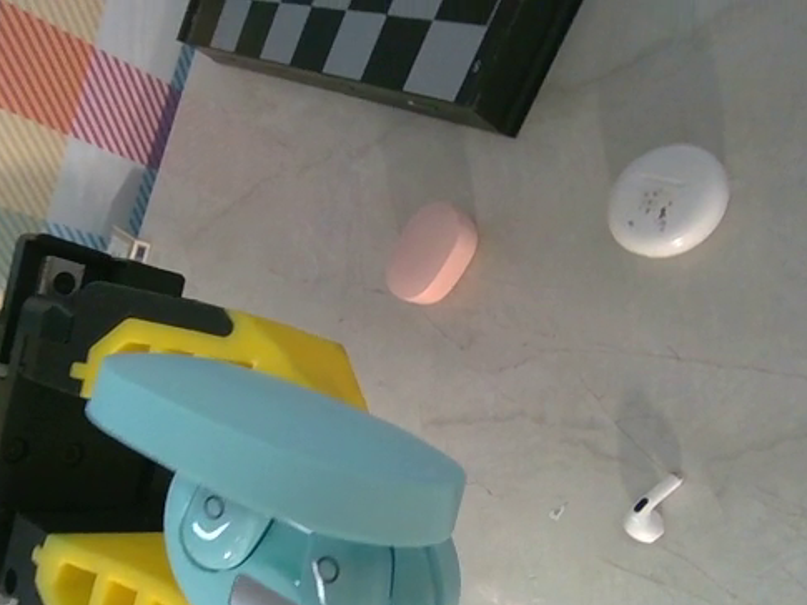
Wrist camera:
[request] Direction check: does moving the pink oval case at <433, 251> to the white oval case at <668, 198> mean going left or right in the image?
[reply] right
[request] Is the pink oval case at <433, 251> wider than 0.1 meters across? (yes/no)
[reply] No
